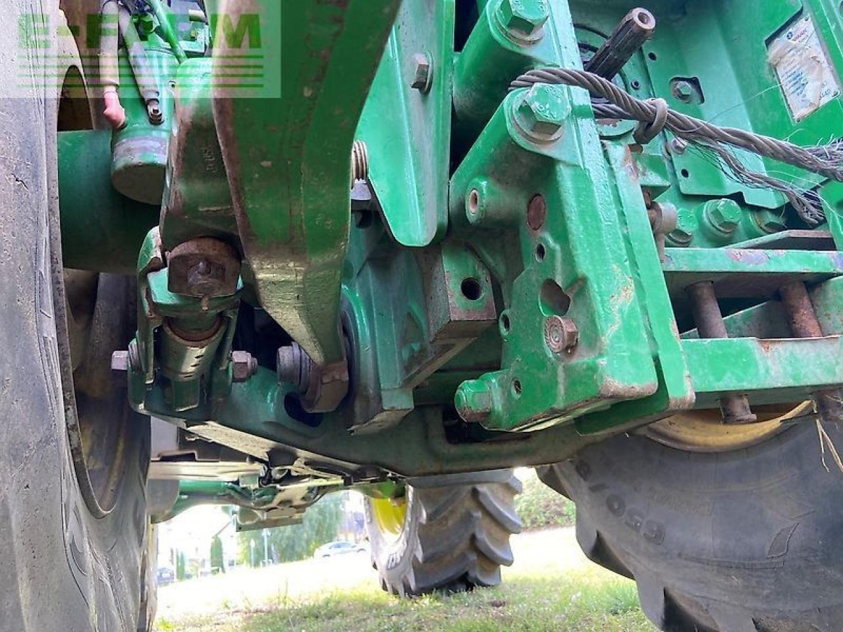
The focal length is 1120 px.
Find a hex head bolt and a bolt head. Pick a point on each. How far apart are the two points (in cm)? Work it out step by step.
Hex head bolt: at (718, 330), depth ≈ 115.1 cm
Bolt head: at (543, 112), depth ≈ 102.8 cm
Difference across the image ≈ 27.8 cm
Depth difference = 115.1 - 102.8 = 12.3 cm
Distance = sqrt(difference across the image^2 + depth difference^2) = sqrt(27.8^2 + 12.3^2) = 30.4 cm
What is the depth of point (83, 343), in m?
1.365
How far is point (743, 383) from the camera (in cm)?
108.0
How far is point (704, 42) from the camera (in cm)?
137.8
